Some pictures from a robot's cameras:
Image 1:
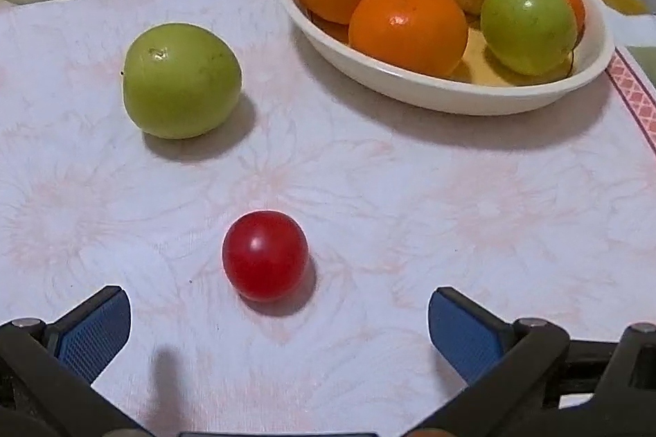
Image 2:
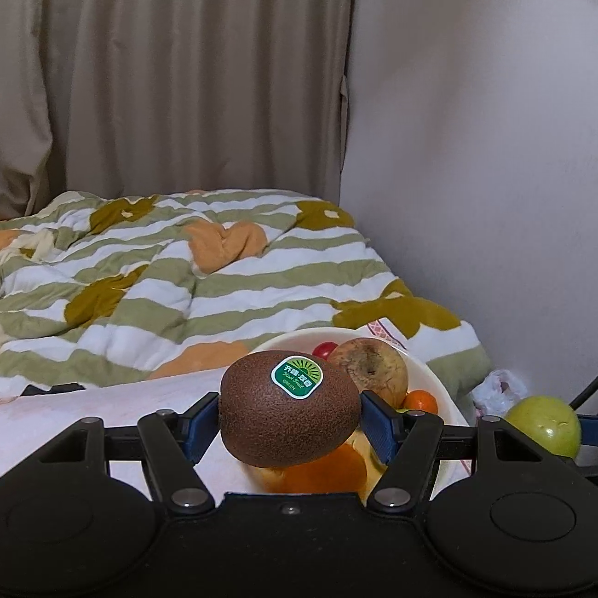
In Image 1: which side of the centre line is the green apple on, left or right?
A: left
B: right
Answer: A: left
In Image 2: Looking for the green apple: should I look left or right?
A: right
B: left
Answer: A: right
